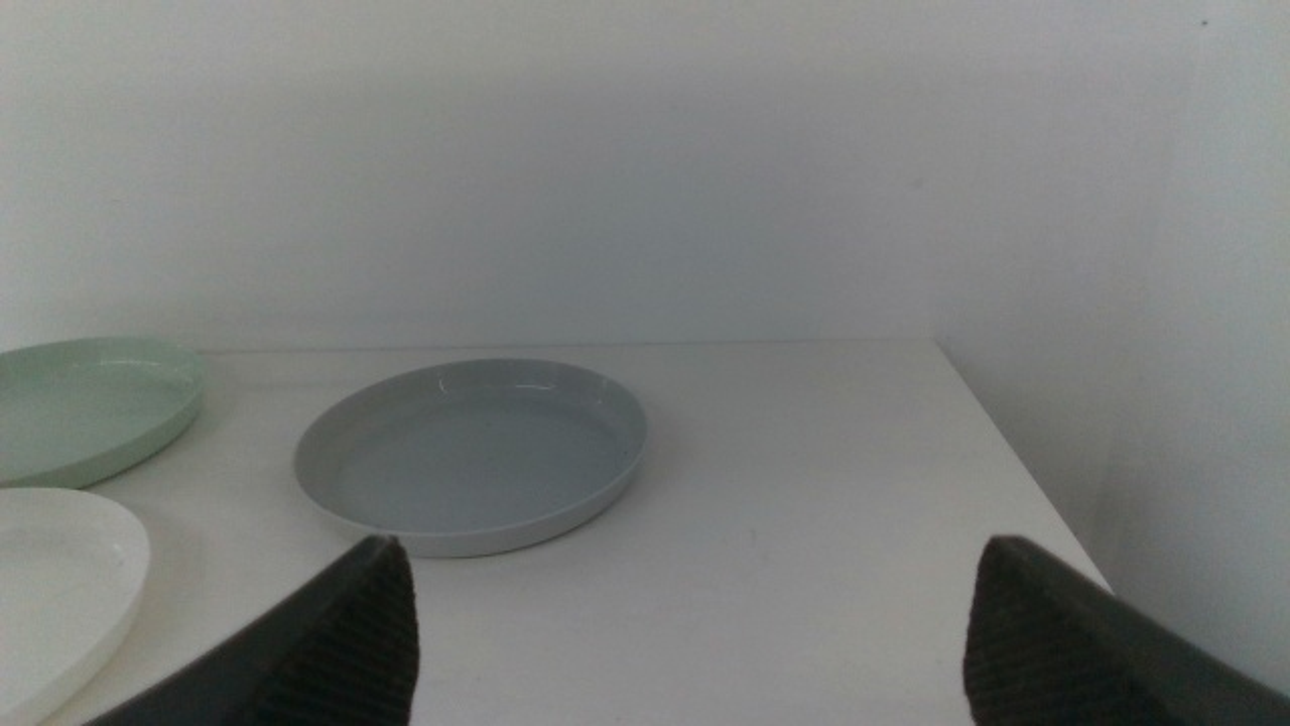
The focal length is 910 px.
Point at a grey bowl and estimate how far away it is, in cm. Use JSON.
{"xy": [474, 448], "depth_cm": 51.9}
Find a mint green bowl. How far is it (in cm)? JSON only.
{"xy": [91, 404], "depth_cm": 58.6}
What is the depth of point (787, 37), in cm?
56.6
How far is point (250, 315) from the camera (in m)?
0.641
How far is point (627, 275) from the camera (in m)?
0.631
